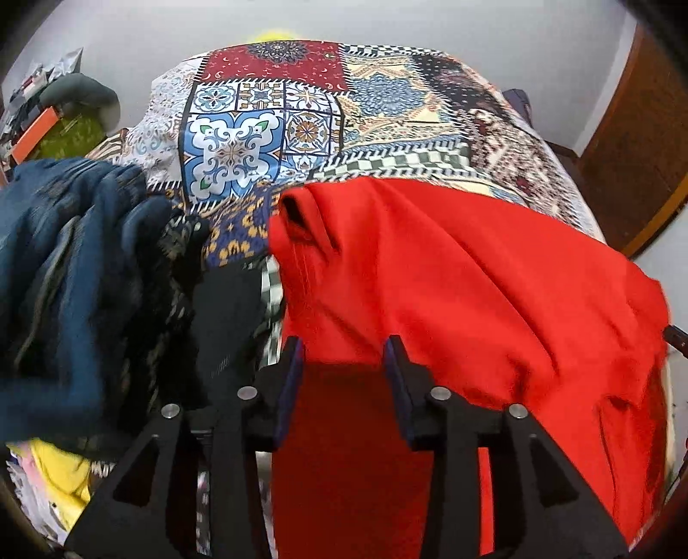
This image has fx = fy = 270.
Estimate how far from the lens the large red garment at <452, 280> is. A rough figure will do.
14 cm

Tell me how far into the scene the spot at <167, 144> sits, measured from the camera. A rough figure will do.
24 cm

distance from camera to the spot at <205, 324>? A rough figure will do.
15 cm

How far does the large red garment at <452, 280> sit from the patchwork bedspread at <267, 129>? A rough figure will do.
27 cm

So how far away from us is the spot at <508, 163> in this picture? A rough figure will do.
28 cm

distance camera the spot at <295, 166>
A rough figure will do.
30 cm

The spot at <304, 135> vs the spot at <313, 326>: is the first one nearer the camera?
no

